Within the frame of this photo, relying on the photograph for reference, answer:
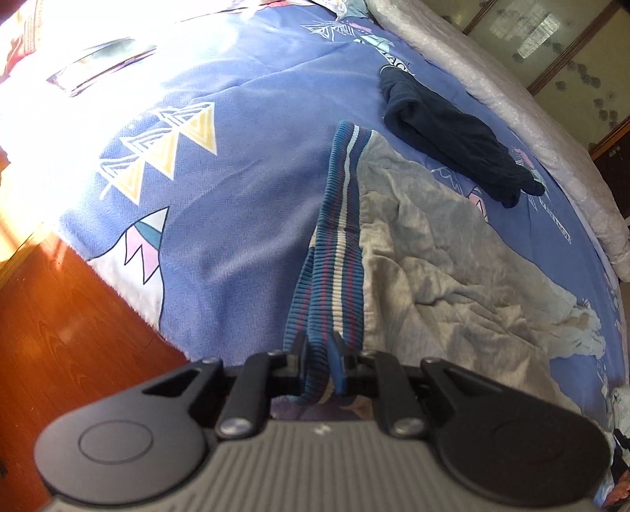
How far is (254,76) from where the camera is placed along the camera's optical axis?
0.31 meters

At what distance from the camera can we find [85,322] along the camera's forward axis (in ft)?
1.57

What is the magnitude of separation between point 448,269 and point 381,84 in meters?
0.35

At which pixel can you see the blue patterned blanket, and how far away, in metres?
(245, 205), 0.216 metres

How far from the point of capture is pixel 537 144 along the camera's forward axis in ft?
2.22

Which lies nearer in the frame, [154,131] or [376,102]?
[154,131]

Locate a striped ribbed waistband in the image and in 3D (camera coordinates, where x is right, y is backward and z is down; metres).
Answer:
(338, 244), at (0.011, -0.190, -0.016)

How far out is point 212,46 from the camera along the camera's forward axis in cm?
31.0

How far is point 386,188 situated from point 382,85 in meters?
0.27

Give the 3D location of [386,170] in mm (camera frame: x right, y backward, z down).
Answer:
(62, -264, -95)

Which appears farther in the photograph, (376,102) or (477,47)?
(477,47)

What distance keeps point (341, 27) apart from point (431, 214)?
583 mm

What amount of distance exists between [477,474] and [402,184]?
265 millimetres

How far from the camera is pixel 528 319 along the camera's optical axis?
310mm

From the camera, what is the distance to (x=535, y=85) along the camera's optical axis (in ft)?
4.37

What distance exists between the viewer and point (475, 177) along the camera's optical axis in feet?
1.28

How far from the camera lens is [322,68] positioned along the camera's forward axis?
0.38m

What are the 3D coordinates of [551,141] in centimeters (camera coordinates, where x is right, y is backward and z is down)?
(77.7, -68.9, -43.4)

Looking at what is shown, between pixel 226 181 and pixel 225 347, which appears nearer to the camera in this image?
pixel 225 347
